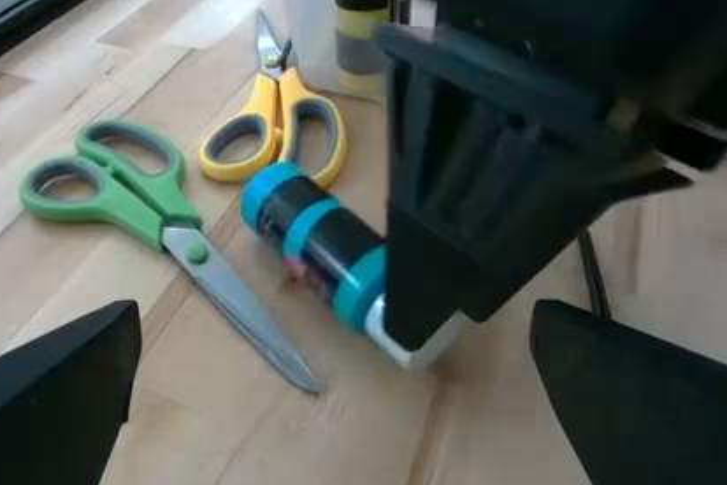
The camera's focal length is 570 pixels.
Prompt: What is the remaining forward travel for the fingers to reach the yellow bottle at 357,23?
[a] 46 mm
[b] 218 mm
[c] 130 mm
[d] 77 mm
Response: b

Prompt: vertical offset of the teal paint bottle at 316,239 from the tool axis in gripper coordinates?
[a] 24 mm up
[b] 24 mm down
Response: b

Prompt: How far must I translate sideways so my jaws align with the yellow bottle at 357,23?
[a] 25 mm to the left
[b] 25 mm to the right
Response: b

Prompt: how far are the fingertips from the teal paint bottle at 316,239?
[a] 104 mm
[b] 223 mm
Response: a

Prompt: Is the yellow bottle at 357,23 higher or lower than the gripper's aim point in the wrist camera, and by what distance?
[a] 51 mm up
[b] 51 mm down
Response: a

